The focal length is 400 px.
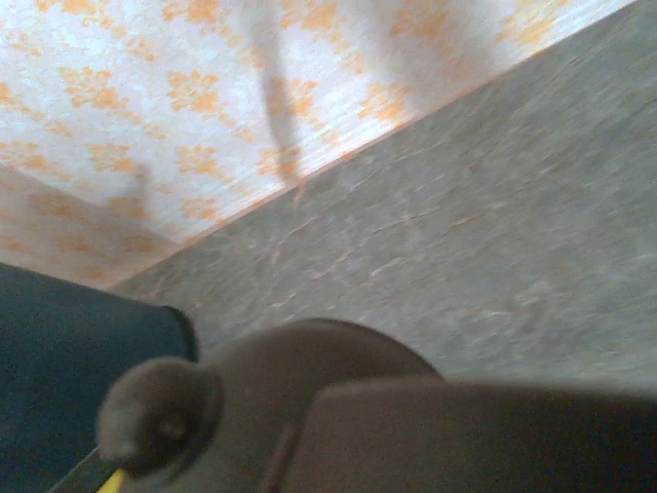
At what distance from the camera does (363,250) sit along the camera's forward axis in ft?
1.298

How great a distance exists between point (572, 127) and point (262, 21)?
26.7cm

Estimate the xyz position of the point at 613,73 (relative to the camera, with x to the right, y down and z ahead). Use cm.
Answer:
(22.5, -13.6, 31.8)

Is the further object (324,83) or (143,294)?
(143,294)

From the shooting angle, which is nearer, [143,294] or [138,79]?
[138,79]

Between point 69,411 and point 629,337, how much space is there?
446 millimetres

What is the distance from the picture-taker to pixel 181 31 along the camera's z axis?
33.1cm

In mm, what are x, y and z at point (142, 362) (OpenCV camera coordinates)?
(-202, 126, 422)

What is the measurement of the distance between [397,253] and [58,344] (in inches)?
12.70

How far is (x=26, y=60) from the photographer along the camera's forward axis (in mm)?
344

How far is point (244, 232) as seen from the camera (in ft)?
1.707

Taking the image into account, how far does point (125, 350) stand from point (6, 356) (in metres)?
0.103

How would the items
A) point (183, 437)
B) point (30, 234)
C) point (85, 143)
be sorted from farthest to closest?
point (30, 234) → point (85, 143) → point (183, 437)

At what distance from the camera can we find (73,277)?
684mm

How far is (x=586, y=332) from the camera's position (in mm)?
261

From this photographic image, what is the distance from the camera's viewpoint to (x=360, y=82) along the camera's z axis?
385 millimetres

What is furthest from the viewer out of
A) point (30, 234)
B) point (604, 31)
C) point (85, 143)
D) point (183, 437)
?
point (30, 234)

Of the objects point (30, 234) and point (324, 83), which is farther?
point (30, 234)

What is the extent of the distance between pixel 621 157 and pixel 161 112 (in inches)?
15.92

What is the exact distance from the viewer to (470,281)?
0.321 m

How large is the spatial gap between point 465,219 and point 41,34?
383 mm

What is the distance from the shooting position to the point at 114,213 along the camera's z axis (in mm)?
536

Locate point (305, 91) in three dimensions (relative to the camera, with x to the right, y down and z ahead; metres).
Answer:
(-0.027, -0.147, 0.391)
